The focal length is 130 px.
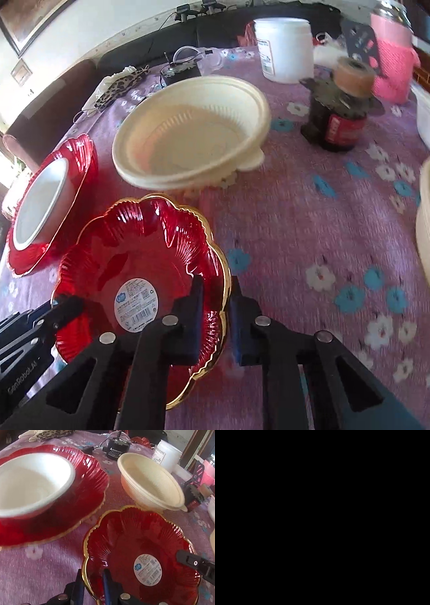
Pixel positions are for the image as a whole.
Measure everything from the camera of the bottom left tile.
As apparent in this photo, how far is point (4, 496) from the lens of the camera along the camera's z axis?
13.2 cm

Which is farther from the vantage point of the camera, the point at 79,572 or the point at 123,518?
the point at 123,518

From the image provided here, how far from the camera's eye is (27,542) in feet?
0.278

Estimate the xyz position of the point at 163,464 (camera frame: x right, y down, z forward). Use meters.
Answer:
(0.182, -0.176, 0.351)

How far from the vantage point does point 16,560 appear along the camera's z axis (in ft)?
0.345

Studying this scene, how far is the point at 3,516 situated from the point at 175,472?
571 mm

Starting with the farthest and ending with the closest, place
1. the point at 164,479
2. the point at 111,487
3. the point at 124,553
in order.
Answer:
1. the point at 164,479
2. the point at 111,487
3. the point at 124,553

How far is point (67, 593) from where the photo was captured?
0.072 m

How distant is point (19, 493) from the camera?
15.1cm

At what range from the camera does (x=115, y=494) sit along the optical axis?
21.8cm

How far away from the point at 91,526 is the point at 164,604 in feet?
0.412

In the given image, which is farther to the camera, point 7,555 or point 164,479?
point 164,479

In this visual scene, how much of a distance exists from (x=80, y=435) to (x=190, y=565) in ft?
1.767

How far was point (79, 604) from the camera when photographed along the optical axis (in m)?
0.064

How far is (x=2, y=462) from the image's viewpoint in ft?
0.463

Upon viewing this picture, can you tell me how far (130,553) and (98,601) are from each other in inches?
3.07

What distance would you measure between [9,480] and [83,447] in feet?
0.867

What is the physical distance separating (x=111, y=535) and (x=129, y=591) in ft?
0.224

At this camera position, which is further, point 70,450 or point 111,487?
point 111,487

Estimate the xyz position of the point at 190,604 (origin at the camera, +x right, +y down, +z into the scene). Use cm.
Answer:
(10.8, 9.9, 10.0)

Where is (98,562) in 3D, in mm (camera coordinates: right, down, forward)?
(-9, 46, 122)

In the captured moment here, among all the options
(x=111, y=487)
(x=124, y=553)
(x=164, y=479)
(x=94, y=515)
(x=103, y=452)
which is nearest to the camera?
(x=124, y=553)

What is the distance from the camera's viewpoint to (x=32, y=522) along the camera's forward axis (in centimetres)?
13.7
